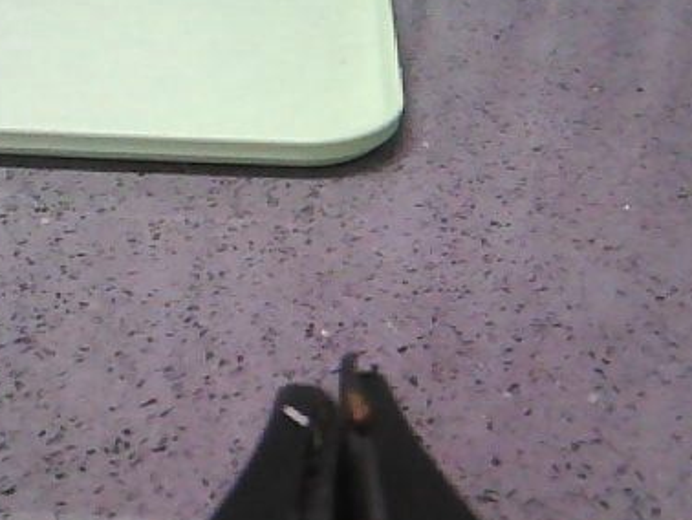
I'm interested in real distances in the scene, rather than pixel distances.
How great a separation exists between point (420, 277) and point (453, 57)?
159 mm

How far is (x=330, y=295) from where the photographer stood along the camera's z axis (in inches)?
9.47

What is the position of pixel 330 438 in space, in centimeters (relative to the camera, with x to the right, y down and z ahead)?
(-0.2, 1.9, 9.7)

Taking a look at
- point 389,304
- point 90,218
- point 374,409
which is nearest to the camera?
point 374,409

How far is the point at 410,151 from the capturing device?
307 mm

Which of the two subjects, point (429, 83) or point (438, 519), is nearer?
point (438, 519)

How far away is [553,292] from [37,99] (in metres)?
0.195

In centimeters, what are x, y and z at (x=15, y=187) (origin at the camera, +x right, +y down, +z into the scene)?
(-10.2, -2.2, 27.6)

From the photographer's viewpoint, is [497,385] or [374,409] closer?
[374,409]

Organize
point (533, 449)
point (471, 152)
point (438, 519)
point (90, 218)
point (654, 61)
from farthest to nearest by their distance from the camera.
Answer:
point (654, 61)
point (471, 152)
point (90, 218)
point (533, 449)
point (438, 519)

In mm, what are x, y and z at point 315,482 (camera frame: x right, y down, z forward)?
(-3, 22, 89)

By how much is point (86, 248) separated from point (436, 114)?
0.141 meters

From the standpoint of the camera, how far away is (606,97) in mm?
349

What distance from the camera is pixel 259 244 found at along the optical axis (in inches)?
10.15

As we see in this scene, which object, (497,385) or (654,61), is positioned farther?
(654,61)

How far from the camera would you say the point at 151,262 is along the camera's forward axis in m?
0.249

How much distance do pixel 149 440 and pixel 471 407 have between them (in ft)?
0.238

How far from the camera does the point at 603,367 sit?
0.223 m

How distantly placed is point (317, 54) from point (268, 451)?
0.953 ft

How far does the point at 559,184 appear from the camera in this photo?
11.55 inches

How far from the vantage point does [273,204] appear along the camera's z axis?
276 millimetres

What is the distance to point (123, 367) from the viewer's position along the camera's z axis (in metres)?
0.214

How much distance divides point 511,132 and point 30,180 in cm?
16.5
